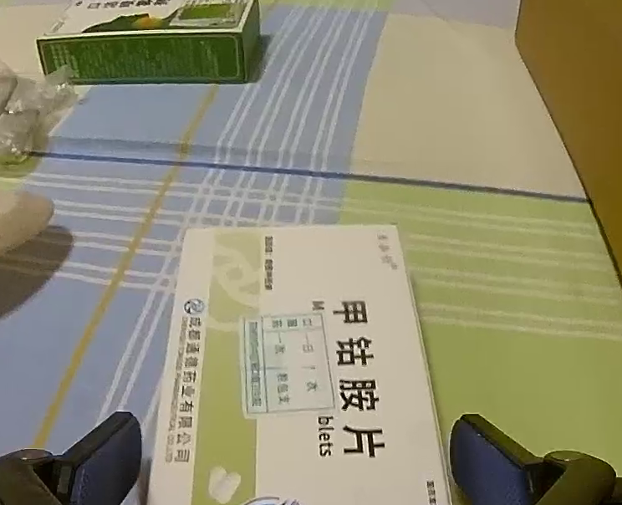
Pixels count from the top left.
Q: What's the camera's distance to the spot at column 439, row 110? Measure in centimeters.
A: 30.2 cm
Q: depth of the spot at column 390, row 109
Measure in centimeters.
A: 30.2 cm
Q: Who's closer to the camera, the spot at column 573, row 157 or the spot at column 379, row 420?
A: The spot at column 379, row 420
